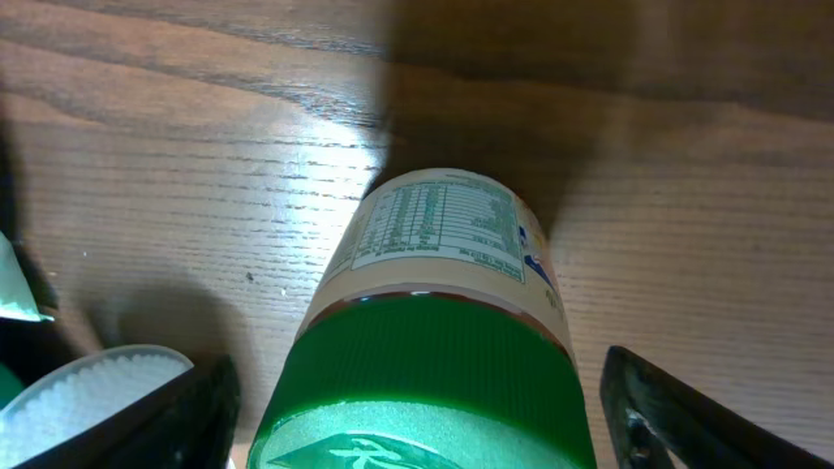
- Please estimate the fingertips' distance from the green-lidded jar at (430, 379). In inches, please.
= 1.1
